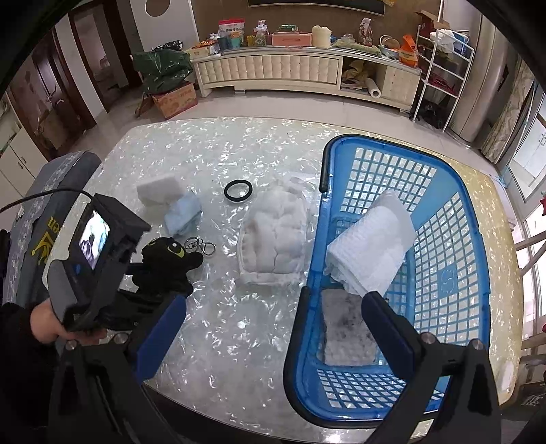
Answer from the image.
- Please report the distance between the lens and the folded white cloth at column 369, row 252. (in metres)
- Approximately 0.211 m.
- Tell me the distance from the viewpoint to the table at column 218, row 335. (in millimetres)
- Approximately 239 mm.
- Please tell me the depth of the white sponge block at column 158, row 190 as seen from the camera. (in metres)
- Approximately 0.315 m.
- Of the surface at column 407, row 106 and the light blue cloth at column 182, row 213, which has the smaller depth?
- The light blue cloth at column 182, row 213.
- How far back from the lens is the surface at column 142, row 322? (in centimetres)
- Approximately 7.3 cm.
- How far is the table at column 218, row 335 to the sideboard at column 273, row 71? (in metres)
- Approximately 1.632 m.
